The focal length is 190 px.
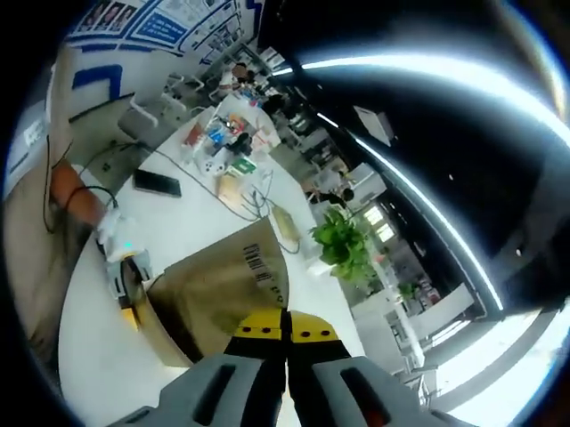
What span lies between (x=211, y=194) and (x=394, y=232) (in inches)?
235.85

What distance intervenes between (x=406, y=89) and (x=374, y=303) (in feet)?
11.135

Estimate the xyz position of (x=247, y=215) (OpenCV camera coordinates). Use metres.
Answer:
(-0.191, -0.012, 0.767)

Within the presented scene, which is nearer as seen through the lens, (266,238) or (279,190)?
(266,238)

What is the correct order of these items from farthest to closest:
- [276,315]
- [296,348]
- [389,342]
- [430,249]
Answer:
[430,249] → [389,342] → [276,315] → [296,348]

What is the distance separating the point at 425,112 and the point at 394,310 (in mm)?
3122

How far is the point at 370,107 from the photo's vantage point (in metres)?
3.157

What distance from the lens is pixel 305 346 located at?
71 mm

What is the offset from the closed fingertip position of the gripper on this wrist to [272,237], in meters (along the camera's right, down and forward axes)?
(-0.024, -0.044, -0.014)

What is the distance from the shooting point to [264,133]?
1.349m

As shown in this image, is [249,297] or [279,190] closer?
[249,297]

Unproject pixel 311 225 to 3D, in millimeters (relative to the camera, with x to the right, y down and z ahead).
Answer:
(134, 51, 1416)

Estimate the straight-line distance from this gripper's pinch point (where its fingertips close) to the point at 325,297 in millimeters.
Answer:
824

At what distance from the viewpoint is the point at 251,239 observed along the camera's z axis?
11.7 centimetres

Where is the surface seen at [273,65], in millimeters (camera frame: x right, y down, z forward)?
(-567, -4458, 4141)

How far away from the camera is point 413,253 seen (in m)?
5.122

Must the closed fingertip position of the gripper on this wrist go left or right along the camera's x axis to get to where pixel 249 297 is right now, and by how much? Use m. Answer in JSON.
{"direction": "left", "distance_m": 0.039}

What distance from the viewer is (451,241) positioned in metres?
3.384

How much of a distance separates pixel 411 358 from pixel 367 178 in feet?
15.806

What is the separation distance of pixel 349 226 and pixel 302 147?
5790mm

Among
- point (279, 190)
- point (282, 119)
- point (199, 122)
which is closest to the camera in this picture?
point (199, 122)

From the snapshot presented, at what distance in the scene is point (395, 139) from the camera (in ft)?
10.997

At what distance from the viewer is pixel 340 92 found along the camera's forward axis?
3892mm

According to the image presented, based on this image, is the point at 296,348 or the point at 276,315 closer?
the point at 296,348

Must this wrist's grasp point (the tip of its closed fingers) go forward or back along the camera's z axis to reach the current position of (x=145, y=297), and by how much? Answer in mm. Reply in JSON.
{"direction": "forward", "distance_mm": 37}

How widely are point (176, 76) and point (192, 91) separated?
29.30 inches

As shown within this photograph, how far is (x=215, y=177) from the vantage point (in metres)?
0.740
